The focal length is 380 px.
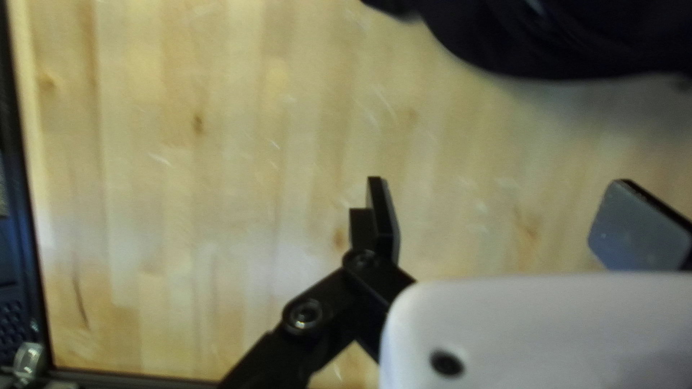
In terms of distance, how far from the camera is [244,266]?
0.39 meters

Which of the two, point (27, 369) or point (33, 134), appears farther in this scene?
point (27, 369)

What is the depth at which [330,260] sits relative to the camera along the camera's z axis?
38.4cm

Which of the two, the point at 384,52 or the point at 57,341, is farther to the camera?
the point at 57,341

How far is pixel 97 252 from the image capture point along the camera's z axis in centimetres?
39.0

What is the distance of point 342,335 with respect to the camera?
10.0 centimetres

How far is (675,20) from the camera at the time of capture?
0.22m

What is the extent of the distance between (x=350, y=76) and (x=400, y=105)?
0.05 metres

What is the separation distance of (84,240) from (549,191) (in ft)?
1.51

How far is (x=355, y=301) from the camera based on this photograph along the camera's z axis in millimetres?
99

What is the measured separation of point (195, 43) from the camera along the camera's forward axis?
32.4 cm

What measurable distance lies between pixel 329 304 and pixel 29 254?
1.439 feet

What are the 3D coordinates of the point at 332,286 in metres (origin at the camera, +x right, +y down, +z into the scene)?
(-0.002, 0.027, 0.103)

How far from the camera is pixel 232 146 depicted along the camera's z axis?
0.35 m

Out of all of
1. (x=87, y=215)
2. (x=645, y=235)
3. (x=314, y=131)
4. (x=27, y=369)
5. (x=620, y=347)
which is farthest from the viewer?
(x=27, y=369)

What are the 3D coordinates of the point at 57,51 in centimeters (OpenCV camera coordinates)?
(-24.8, -11.9, 33.0)

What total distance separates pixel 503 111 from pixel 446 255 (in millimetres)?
148
